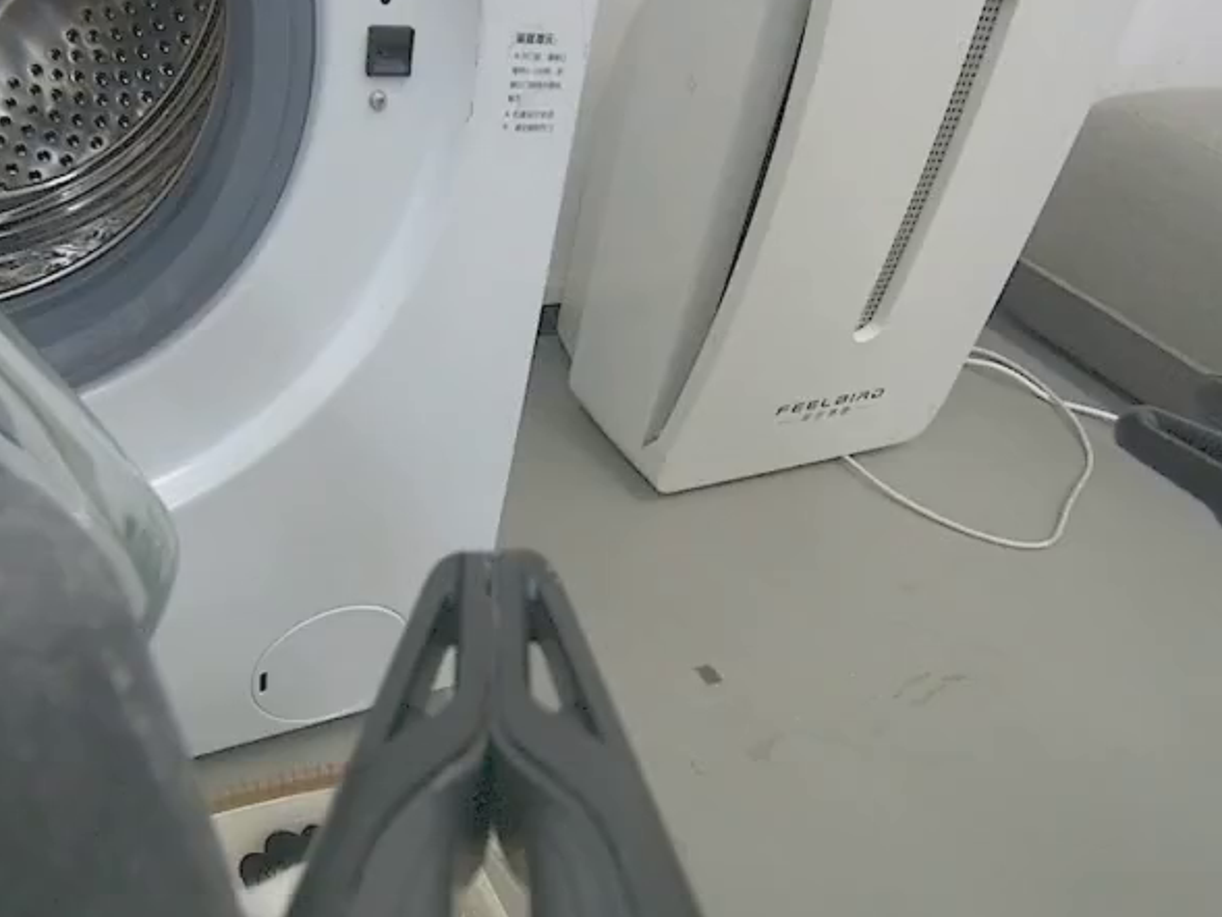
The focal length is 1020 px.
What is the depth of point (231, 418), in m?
0.548
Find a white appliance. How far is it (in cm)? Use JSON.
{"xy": [816, 216], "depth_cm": 84.4}
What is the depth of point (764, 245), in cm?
84.4
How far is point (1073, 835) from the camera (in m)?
0.779
